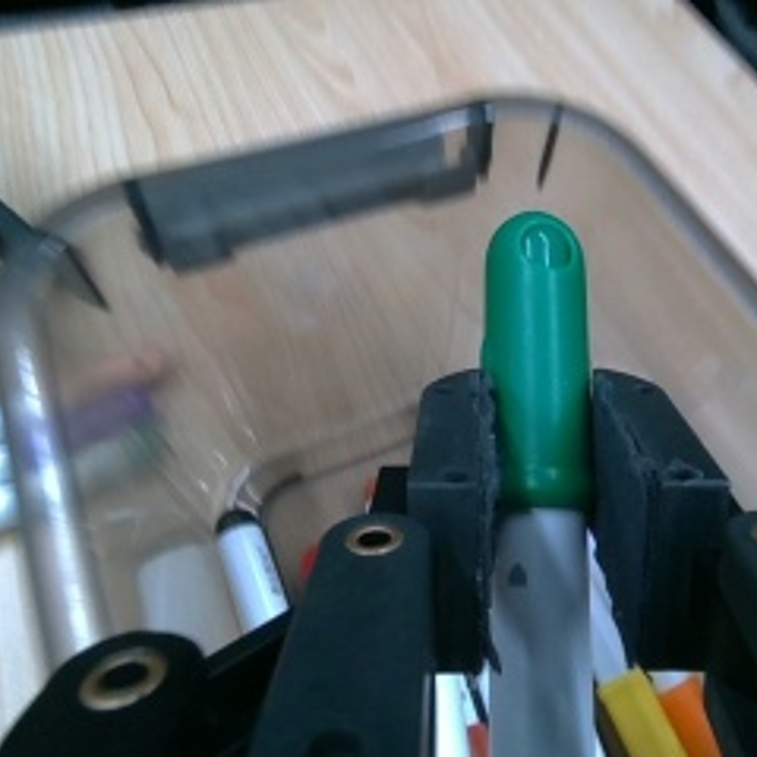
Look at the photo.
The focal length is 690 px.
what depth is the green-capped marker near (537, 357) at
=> roughly 11.5 centimetres
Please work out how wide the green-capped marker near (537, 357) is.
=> roughly 1.8 centimetres
